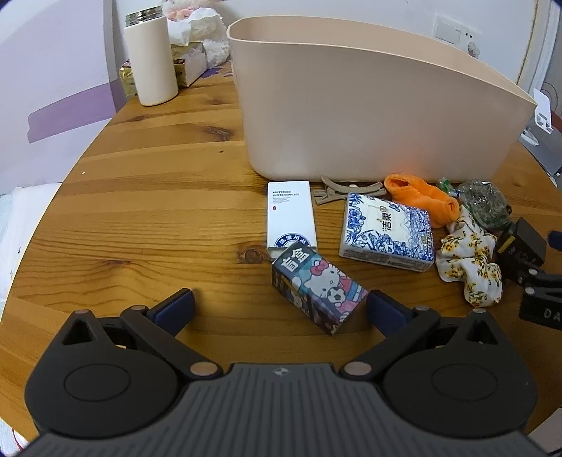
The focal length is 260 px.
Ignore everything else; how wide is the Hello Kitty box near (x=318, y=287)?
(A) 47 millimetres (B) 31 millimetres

(B) 31 millimetres

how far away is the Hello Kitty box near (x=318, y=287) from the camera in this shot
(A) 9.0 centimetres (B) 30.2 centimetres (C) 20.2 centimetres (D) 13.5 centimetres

(D) 13.5 centimetres

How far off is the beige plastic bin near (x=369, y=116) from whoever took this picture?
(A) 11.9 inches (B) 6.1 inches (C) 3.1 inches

(B) 6.1 inches

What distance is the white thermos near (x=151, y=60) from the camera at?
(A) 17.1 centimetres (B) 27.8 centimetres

(B) 27.8 centimetres

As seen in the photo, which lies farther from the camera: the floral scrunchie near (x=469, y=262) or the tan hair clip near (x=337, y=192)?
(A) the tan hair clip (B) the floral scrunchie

(A) the tan hair clip

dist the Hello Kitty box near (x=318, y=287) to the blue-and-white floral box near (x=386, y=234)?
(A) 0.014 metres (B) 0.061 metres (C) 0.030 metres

(B) 0.061 metres

